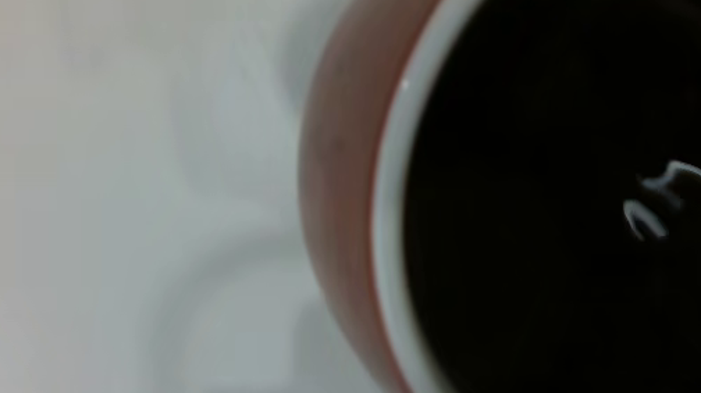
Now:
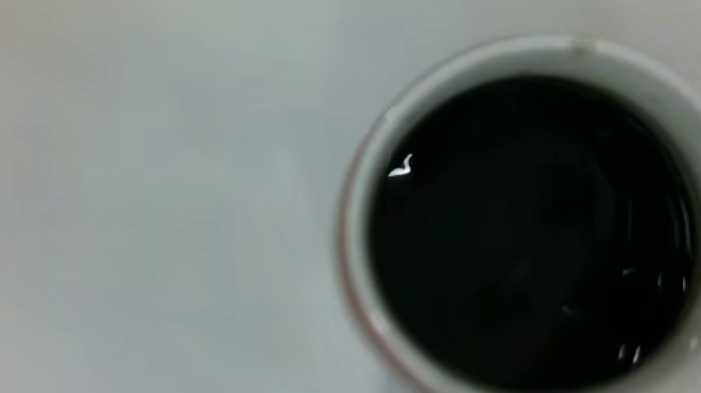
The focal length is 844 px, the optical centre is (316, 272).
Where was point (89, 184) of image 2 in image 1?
out of view
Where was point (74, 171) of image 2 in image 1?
out of view
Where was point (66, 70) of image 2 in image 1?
out of view
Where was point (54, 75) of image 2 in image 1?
out of view
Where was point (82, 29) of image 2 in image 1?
out of view
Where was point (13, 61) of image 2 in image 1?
out of view
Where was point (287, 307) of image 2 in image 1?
out of view
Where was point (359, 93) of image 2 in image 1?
out of view
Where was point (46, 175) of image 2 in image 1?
out of view
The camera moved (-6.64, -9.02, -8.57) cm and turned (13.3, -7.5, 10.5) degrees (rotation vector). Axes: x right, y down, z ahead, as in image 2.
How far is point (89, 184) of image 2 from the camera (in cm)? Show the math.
Same point in image 1: out of view, so can't triangulate
Depth by eye: about 28.1 cm
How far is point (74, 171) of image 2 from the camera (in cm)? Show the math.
Same point in image 1: out of view, so can't triangulate
Depth by eye: about 28.1 cm
